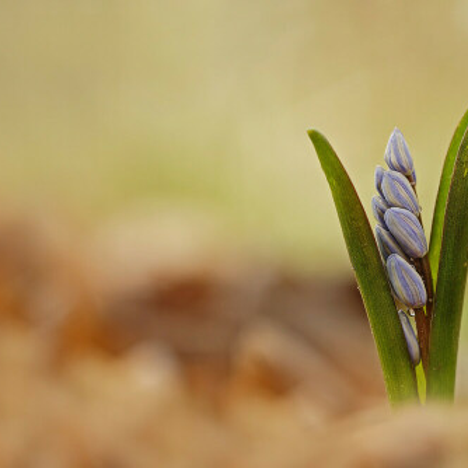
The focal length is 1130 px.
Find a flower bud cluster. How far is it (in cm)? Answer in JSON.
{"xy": [400, 230], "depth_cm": 16.8}
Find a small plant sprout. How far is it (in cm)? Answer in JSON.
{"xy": [415, 257], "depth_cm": 17.3}
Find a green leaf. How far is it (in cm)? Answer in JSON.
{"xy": [464, 229], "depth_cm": 17.2}
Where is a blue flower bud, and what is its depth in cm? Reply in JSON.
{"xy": [405, 282], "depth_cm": 17.1}
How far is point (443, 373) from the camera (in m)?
0.177
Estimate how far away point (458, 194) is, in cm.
17.0
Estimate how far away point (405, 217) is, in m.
0.168
